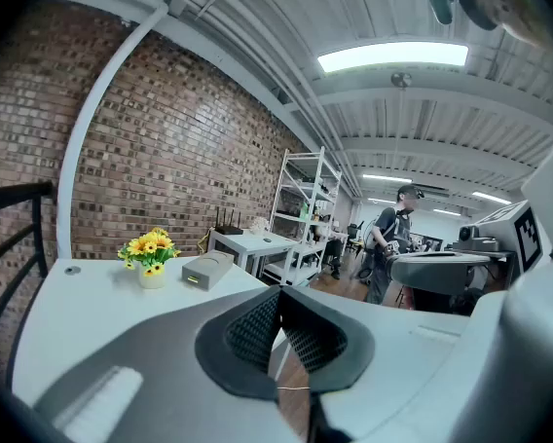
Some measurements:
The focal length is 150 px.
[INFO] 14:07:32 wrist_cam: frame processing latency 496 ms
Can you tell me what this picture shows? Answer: A wide-angle view from a gripper shows a workspace with white tables, a pot of yellow flowers, a small box, a brick wall, shelving and a person standing in the background.
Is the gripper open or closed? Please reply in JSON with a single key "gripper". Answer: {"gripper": "open"}
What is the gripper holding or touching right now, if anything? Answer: Nothing that I can see.
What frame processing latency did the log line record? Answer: 496 ms
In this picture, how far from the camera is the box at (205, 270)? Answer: 1.6 feet
